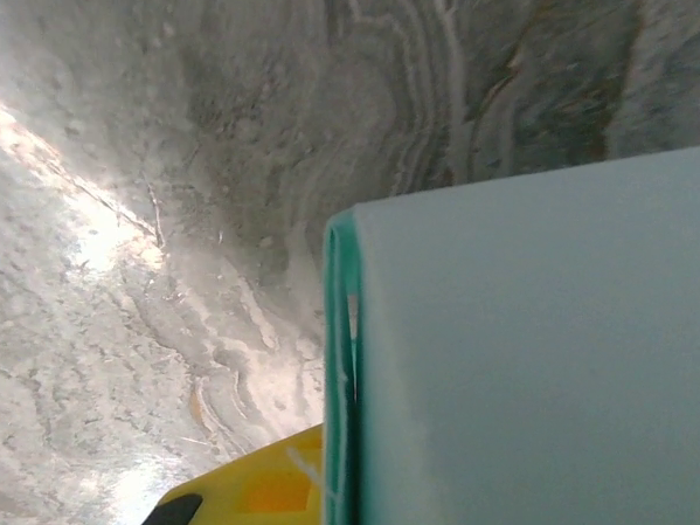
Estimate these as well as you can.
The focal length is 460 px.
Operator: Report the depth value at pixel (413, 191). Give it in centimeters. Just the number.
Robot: 9.4
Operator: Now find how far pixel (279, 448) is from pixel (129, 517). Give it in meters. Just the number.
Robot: 0.117
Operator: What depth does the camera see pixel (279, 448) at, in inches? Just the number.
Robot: 2.9
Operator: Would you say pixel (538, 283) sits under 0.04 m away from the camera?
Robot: Nope
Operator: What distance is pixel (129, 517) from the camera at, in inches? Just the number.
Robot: 6.1
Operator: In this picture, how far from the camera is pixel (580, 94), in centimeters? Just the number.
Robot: 9.0
